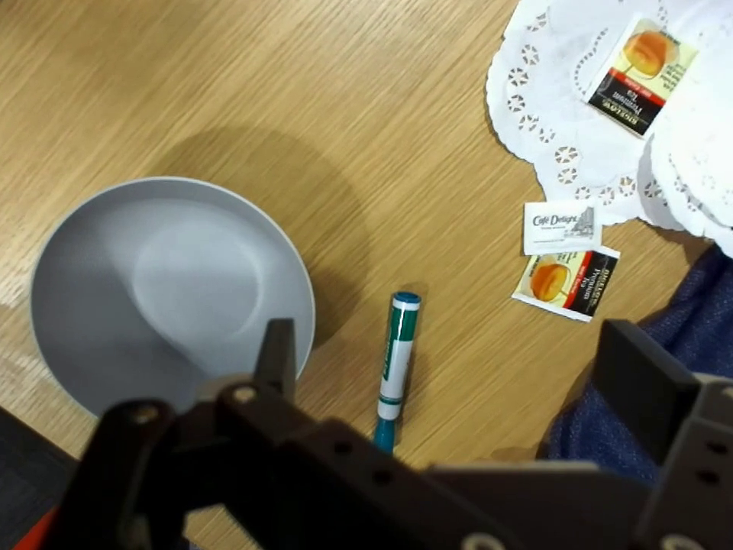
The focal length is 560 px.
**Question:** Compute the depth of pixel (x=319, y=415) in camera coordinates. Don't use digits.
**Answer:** Forty-three centimetres.

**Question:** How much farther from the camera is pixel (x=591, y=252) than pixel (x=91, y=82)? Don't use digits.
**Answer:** Six centimetres.

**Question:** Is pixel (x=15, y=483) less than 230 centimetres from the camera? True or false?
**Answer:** True.

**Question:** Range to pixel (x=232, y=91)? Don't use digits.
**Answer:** Thirty-six centimetres.

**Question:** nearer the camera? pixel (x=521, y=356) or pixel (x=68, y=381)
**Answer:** Pixel (x=68, y=381).

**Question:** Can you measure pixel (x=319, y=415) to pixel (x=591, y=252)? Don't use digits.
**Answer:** Twenty-three centimetres.

